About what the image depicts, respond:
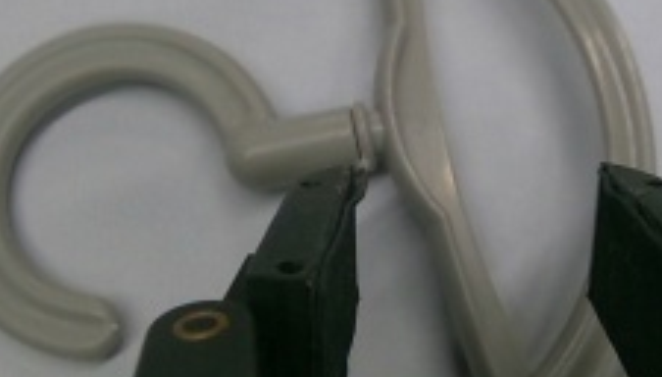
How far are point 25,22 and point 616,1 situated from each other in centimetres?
12.8

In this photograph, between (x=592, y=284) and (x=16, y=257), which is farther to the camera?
(x=16, y=257)

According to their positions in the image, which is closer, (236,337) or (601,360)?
(236,337)

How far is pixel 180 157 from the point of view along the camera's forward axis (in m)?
0.132

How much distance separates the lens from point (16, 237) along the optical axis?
12.9 cm

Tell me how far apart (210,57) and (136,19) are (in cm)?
1.8

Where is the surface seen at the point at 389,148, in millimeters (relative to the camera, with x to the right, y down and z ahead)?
(12, -8, 130)

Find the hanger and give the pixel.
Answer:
[433, 142]

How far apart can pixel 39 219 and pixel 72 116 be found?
0.021 meters

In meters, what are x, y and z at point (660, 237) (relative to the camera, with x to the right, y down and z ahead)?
(0.041, 0.006, 0.075)

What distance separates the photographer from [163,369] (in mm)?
63

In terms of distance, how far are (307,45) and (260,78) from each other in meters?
0.012

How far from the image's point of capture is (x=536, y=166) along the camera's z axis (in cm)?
12.9

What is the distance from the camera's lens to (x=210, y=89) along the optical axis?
5.28 inches

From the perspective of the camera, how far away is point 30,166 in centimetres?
13.2

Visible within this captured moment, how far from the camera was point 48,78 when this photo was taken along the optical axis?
136 millimetres

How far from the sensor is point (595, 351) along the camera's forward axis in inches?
4.62

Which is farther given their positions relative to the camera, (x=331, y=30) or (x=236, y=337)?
(x=331, y=30)
